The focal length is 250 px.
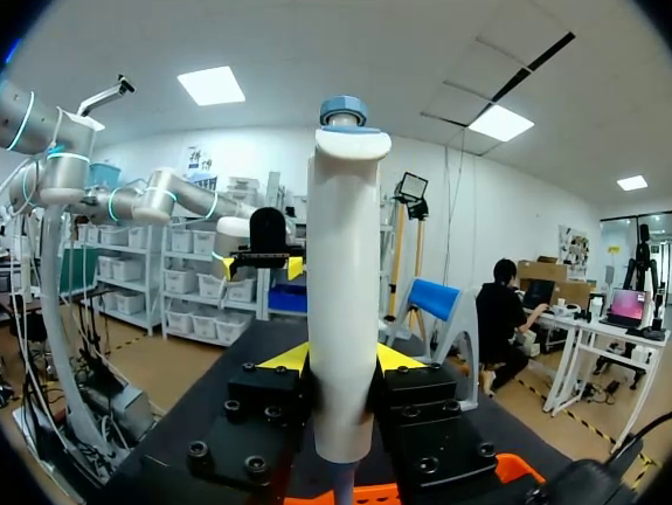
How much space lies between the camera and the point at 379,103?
2.164 metres

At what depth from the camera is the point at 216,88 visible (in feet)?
6.033

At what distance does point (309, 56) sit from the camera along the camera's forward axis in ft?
5.049

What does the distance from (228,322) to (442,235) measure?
2.564m

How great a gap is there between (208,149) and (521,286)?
4.620 meters

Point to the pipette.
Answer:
[346, 275]

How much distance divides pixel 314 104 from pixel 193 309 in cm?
255.8

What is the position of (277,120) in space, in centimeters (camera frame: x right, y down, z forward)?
(-72.3, -160.5, 265.6)

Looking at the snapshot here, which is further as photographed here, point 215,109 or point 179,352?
point 215,109

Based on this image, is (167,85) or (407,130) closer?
(167,85)

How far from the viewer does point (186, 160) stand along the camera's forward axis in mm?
2680

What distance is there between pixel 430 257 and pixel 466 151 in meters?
1.597

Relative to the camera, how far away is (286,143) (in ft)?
9.016

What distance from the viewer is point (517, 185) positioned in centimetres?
289.7

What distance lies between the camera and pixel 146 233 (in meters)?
2.162

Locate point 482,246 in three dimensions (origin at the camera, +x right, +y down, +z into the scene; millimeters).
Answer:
(1914, -92, 2838)

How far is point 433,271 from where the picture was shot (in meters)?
2.779

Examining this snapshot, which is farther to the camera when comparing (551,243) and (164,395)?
(551,243)
